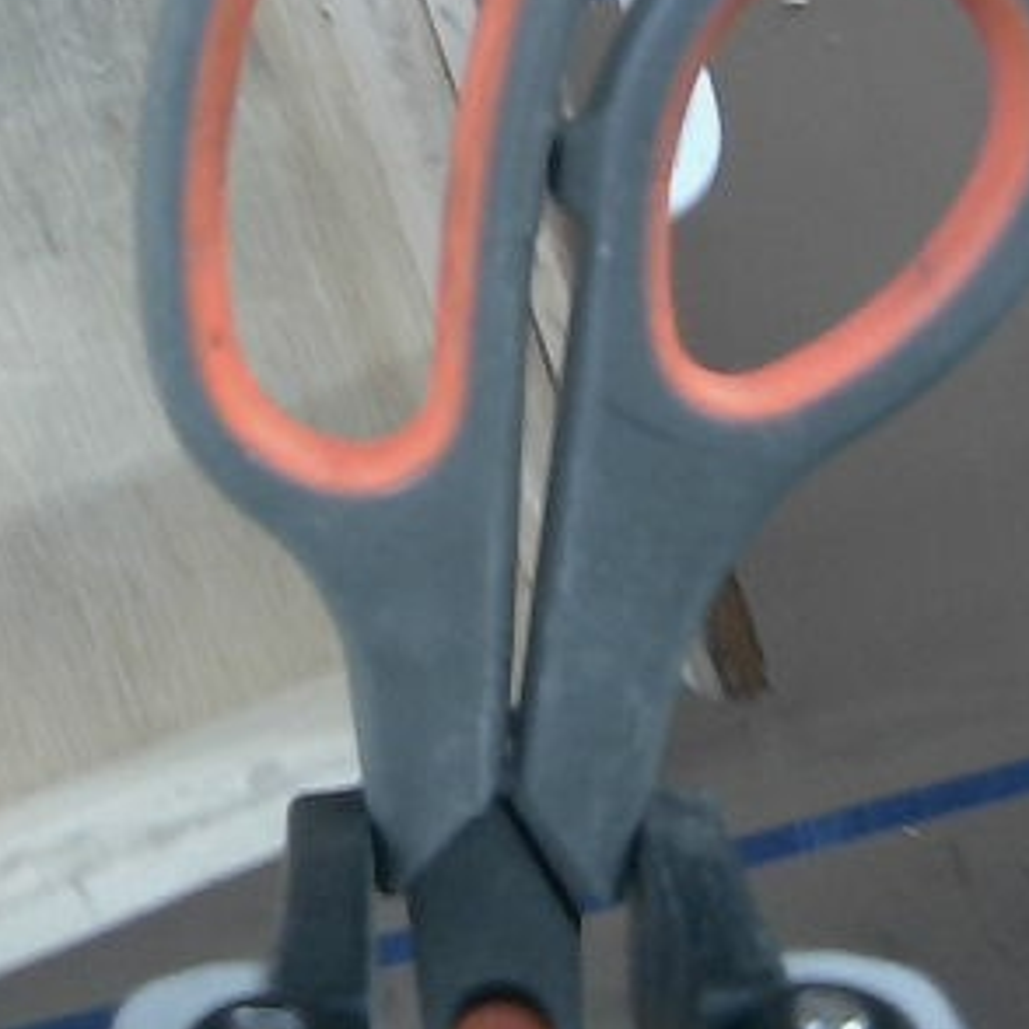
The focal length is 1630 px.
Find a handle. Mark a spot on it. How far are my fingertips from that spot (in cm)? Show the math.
Where the fingertips would meet: pixel (499, 898), depth ~ 16.0 cm
Handle: pixel (397, 519), depth ~ 14.0 cm
Ahead = object depth - fingertip depth = 14.0 - 16.0 = -2.0 cm
Right of the fingertips ~ -1.0 cm
Down from the fingertips ~ -4.0 cm
Total distance = sqrt(ahead**2 + right**2 + down**2) = sqrt((-2.0)**2 + (-1.0)**2 + (-4.0)**2) = 4.6 cm
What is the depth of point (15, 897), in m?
0.286
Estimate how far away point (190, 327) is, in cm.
14.1
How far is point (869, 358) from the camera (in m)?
0.140
